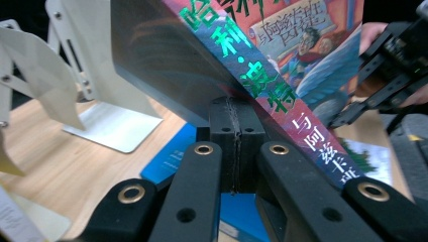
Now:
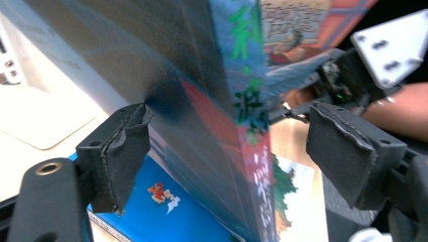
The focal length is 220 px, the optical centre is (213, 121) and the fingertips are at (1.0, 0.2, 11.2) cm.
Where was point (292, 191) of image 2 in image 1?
[370, 170]
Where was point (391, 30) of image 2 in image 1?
out of view
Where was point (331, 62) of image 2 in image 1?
[393, 38]
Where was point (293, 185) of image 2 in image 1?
[369, 165]
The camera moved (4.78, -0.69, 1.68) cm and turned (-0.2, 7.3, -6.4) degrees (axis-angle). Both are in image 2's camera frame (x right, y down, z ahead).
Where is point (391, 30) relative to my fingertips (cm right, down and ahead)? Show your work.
Same point in image 1: out of view, so can't triangulate
Estimated depth ~ 19.4 cm
Right of the camera = (x - centre x) * depth / focal length = (391 - 213) * 19.4 / 220 = 15.7 cm
Down from the camera = (y - centre y) * depth / focal length = (30 - 121) * 19.4 / 220 = -8.0 cm
From the fingertips = (right, down, depth) - fingertips = (15.7, -8.0, 19.4) - (1.0, 0.2, 11.2) = (14.7, -8.2, 8.2) cm
Is that point where the fingertips would close? no
